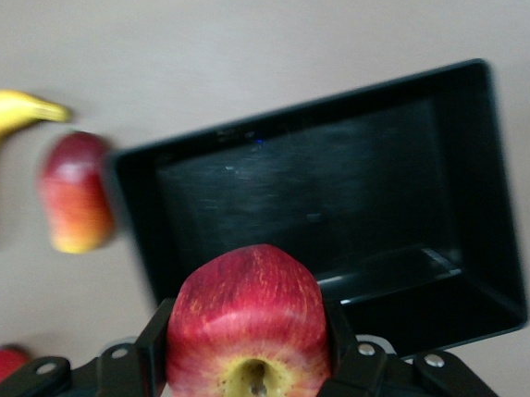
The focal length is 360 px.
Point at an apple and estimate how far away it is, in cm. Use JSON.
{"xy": [247, 336], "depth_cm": 12.6}
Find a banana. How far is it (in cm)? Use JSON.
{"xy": [5, 110], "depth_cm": 34.3}
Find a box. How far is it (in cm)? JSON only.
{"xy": [376, 183], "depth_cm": 39.6}
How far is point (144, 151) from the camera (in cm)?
30.6
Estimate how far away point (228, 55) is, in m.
0.371
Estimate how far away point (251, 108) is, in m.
0.381
